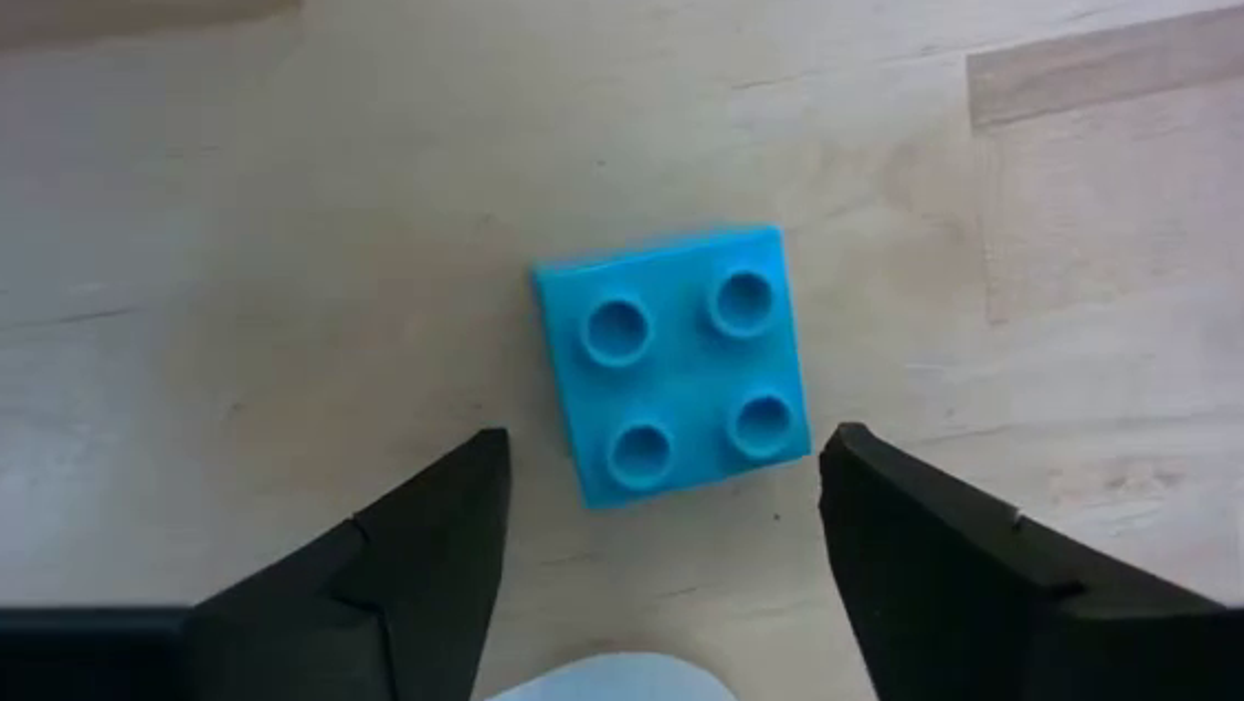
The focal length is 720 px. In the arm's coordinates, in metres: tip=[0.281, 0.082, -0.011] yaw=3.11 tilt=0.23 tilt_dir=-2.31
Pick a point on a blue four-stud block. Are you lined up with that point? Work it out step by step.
Blue four-stud block: at (672, 363)
Spot straight below the gripper: (662, 454)
Offset right in the image ≈ -0.002 m
Offset up in the image ≈ 0.018 m
Image right, in the arm's axes = (cos(yaw), sin(yaw)) = (cos(3.11), sin(3.11)) = (-1.000, 0.032)
Image up, in the arm's axes = (-sin(yaw), cos(yaw)) = (-0.032, -1.000)
Move = offset right × image right + offset up × image up = -0.002 × (-1.000, 0.032) + 0.018 × (-0.032, -1.000) = (0.001, -0.018) m
New position = tip + move = (0.281, 0.082) + (0.001, -0.018) = (0.282, 0.064) m
Length of the move = √(0.001² + (-0.018)²) = 0.018 m
Lined up (within 0.02 m)? 0.018 < 0.02, so yes
